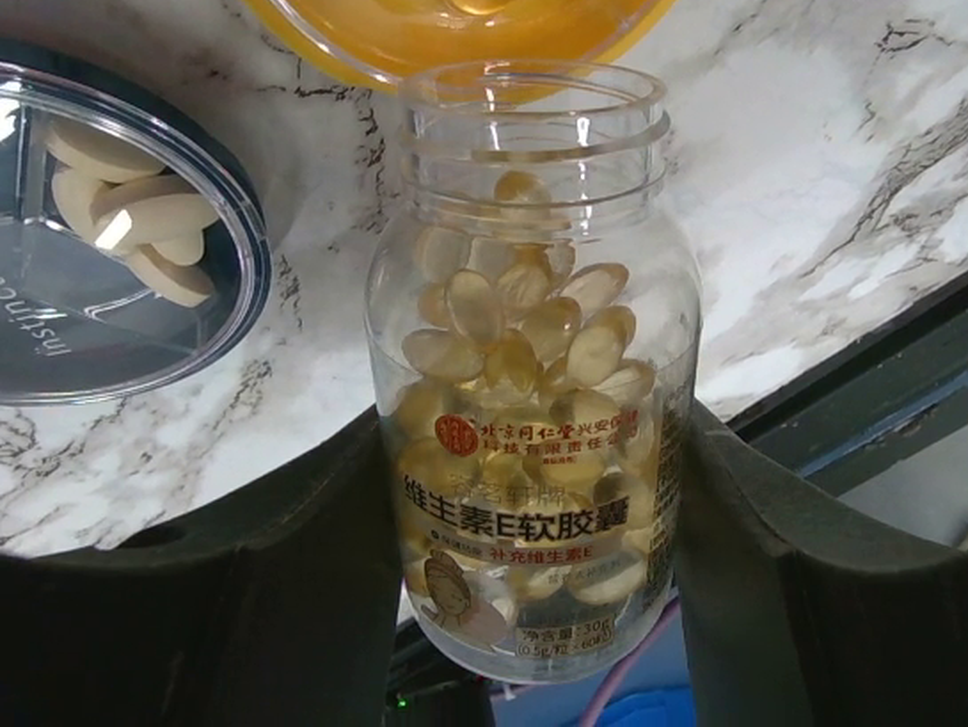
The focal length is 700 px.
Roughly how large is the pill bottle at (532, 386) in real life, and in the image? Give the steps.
True size ≈ 9.9 cm
Opposite edges: (532, 61), (532, 681)
Size in the image = 681 - 61 = 620 px
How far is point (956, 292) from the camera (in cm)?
27.3
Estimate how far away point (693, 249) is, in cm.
19.1
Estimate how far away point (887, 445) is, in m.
0.357
